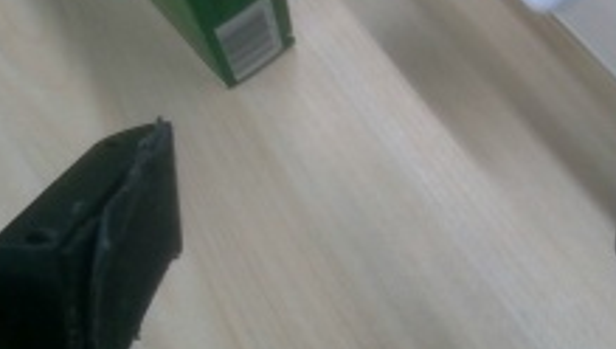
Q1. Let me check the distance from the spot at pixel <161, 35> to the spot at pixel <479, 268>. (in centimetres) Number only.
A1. 12.8

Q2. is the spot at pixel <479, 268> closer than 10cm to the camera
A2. no

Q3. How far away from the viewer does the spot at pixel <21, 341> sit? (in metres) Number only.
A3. 0.069

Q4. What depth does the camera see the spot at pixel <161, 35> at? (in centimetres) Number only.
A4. 20.8

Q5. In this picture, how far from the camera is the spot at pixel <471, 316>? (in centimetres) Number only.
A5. 17.0

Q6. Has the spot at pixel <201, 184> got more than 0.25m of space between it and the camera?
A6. no

